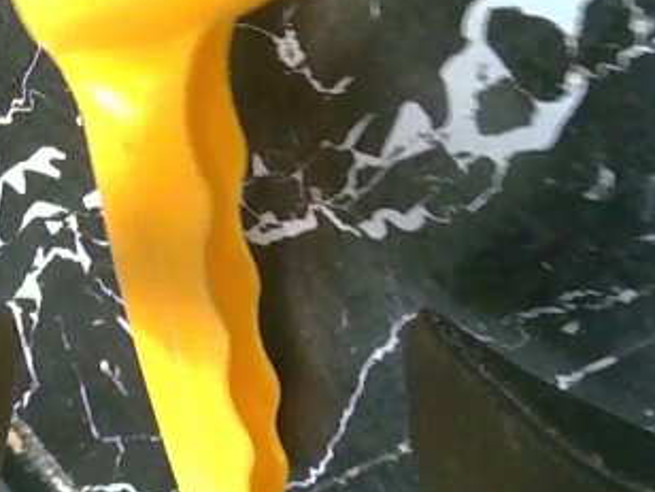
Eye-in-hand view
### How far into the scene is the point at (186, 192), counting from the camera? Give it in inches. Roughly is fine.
It's 6 inches away.

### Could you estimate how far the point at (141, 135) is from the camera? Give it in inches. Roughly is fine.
Around 5 inches.

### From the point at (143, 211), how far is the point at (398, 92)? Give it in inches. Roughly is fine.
It's about 2 inches.

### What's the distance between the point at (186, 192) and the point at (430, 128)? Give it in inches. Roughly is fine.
That's roughly 2 inches.

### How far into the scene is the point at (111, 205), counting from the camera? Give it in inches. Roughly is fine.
About 6 inches from the camera.

